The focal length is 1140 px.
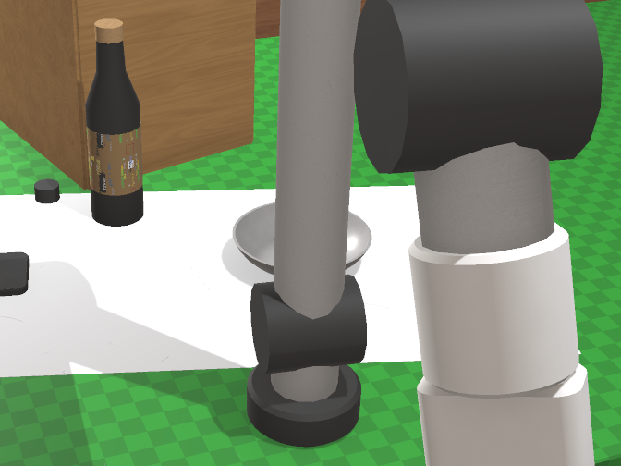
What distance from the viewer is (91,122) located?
1.24 m

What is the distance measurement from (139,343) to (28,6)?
1.590 ft

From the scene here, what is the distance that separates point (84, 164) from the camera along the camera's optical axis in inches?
53.28

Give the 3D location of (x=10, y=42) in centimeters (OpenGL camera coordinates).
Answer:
(-37.8, 24.0, -142.6)

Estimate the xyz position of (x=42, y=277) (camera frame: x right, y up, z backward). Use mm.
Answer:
(-282, -47, -1194)

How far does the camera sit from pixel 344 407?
0.98 m

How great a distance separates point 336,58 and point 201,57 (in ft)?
1.92

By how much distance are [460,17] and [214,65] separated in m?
0.97

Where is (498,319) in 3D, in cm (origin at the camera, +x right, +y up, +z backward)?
(7.9, -3.6, -48.3)

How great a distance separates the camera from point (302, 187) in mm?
879

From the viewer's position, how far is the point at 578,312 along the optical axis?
3.878ft

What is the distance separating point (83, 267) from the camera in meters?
1.22

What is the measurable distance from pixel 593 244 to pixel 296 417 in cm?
49.9

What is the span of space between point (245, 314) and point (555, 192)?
470 millimetres

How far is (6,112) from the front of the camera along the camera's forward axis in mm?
1503

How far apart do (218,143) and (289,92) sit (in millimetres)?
624

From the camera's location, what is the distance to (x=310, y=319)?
36.81 inches

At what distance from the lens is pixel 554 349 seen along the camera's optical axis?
0.49 m
